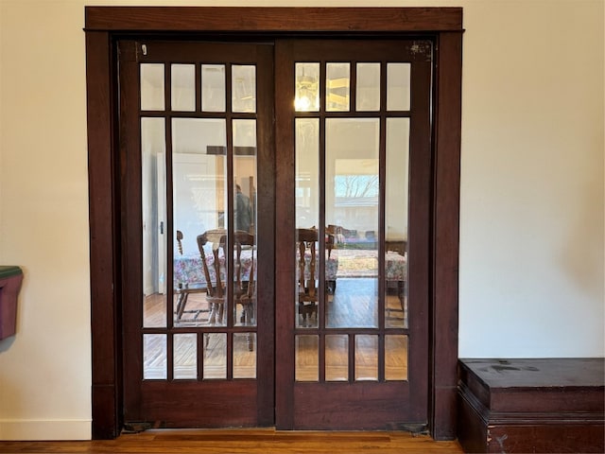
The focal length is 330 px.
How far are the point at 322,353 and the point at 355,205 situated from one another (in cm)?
79

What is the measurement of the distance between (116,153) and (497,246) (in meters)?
1.95

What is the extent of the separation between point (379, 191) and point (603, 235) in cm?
111

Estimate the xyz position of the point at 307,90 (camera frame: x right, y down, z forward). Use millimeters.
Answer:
(26, -690, 1680)

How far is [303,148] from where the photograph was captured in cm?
170

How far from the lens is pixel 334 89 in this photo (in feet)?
5.52

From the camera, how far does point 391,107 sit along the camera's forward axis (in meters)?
1.68

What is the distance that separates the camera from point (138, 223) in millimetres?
1707

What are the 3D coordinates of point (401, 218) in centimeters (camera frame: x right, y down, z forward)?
(51, -4, 171)

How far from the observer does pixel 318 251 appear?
5.67 ft

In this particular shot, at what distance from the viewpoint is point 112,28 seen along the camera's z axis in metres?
1.58

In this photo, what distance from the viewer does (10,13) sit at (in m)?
1.59

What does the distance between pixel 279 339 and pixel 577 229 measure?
1.58m

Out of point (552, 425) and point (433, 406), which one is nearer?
point (552, 425)

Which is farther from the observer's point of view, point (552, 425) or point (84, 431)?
point (84, 431)

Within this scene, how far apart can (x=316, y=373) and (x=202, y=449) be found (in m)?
0.64

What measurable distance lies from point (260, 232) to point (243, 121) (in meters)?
0.57

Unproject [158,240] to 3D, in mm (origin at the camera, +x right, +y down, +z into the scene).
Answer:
(-744, 71, 1717)

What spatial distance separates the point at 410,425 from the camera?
5.64 ft

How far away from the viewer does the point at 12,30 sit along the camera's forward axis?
159 centimetres
